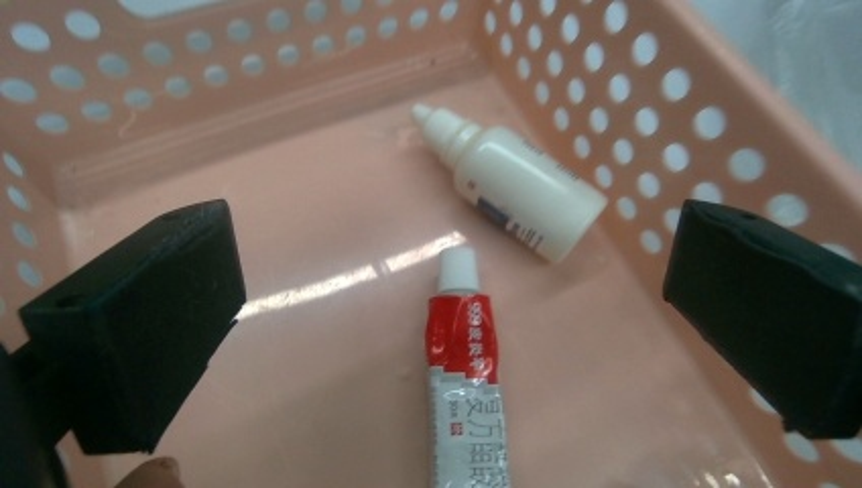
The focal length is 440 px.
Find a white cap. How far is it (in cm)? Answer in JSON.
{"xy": [458, 273], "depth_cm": 15.1}
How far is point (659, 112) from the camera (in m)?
0.135
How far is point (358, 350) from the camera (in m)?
0.156
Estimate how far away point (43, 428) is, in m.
0.052
